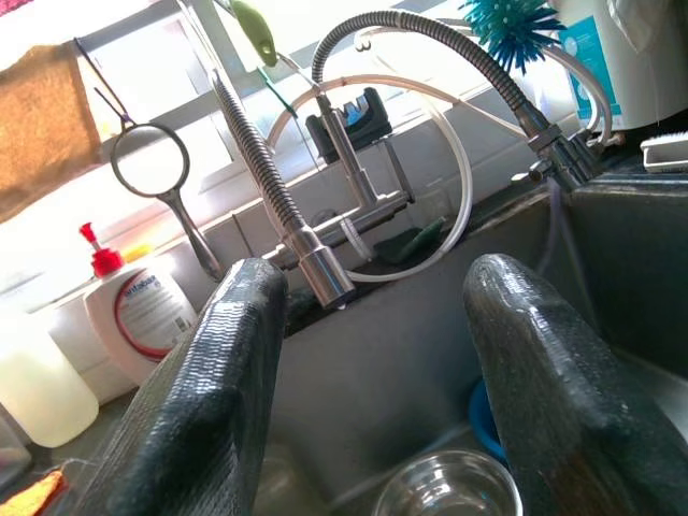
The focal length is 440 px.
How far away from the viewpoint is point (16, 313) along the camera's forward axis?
0.446 m

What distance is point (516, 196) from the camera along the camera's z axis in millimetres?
489

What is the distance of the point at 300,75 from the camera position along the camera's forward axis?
43.9 cm

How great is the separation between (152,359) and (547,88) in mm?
528

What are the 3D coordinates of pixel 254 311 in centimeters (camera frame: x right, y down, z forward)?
(-1.6, 0.9, 7.4)

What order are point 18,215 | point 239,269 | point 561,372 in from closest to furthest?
point 561,372 < point 239,269 < point 18,215

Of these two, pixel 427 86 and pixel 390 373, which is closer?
pixel 427 86

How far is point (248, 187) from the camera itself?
21.58 inches

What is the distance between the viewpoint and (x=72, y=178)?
449mm

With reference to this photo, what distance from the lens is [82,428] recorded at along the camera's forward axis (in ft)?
1.472

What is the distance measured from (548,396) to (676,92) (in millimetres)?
456

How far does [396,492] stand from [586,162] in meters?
0.359

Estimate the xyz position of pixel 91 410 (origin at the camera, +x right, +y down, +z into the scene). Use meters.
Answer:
(-0.277, 0.167, 0.464)

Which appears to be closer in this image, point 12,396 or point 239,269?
point 239,269

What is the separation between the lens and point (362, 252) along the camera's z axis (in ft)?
1.399

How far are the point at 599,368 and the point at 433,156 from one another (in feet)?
1.511

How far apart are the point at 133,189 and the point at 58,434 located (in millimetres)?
264

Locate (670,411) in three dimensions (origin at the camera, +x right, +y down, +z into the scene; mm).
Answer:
(304, 145, 401)

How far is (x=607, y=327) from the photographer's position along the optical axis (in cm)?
49.0

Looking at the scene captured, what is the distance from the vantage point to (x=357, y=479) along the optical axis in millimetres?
490

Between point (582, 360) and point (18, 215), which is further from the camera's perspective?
point (18, 215)

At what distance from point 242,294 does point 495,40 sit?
1.080 feet

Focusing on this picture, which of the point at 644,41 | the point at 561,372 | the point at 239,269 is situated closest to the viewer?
the point at 561,372
